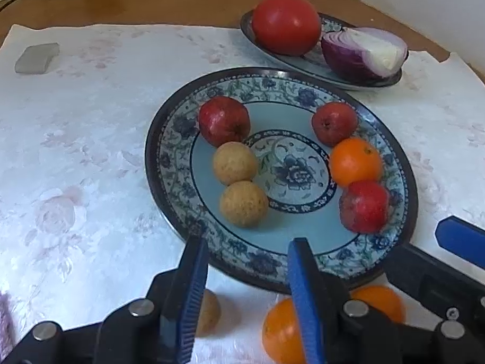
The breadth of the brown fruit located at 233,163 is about 2.4 cm.
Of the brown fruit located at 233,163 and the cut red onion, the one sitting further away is the cut red onion.
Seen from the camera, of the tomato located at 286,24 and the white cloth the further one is the tomato.
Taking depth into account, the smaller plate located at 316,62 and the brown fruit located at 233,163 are 17.7 cm apart.
